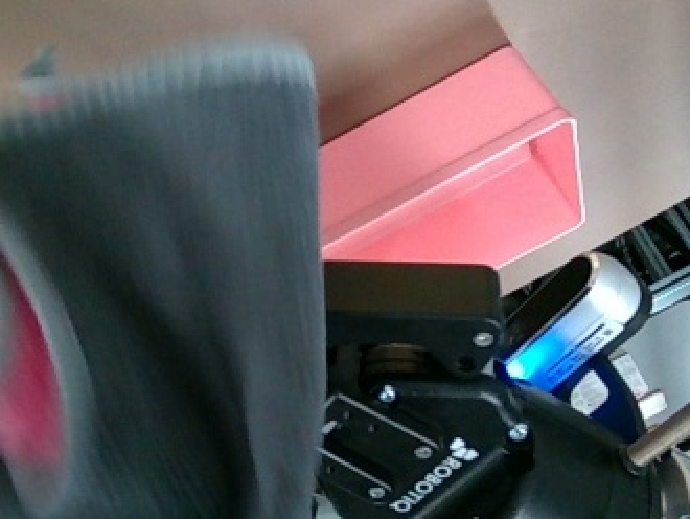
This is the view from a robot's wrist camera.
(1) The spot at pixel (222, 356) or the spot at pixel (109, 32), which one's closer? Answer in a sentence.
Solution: The nearer one is the spot at pixel (222, 356).
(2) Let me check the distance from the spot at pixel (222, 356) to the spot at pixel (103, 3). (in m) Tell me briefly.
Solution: About 0.446 metres.
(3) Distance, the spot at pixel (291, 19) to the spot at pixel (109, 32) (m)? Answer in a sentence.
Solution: They're about 0.138 metres apart.
